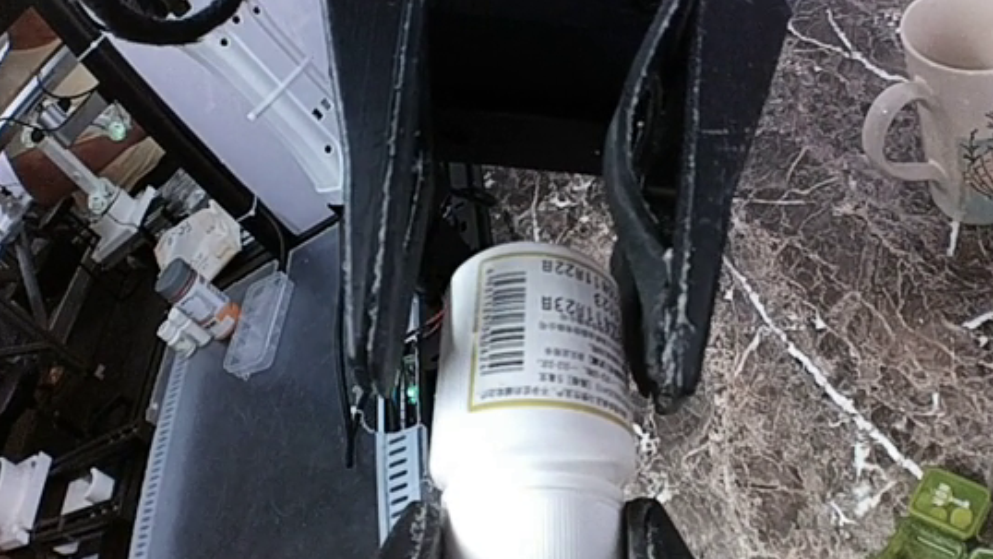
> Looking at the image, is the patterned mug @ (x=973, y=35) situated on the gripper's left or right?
Hmm, right.
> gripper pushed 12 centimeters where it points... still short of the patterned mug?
Yes.
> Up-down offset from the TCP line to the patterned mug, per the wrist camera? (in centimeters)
I'd say 4.7 centimeters up.
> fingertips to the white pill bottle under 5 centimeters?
Yes.
